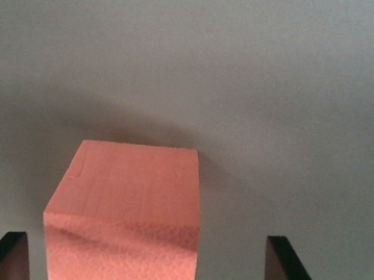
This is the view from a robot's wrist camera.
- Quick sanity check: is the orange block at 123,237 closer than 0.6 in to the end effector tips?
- no
